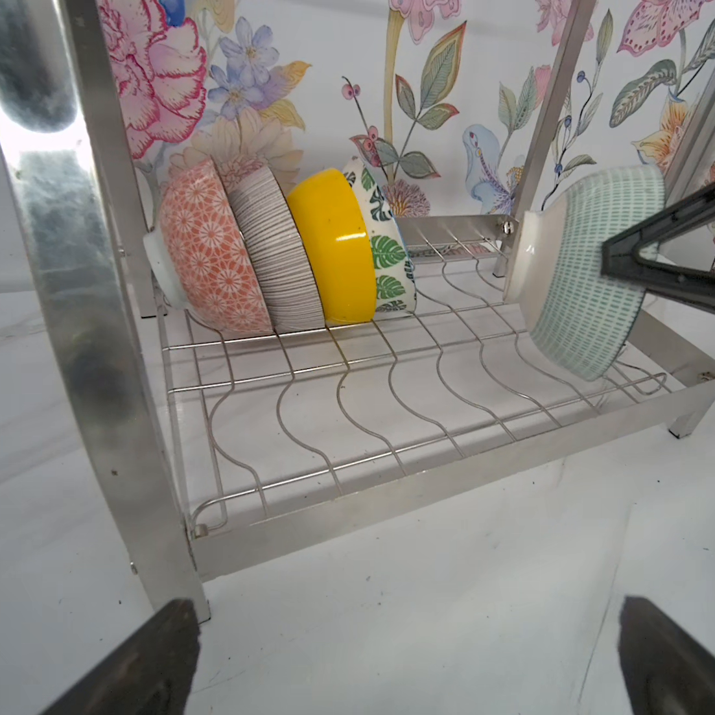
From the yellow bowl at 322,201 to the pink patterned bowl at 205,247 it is 8 cm.
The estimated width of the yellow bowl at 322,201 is 4 cm.
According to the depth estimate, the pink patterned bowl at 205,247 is 25 cm from the camera.
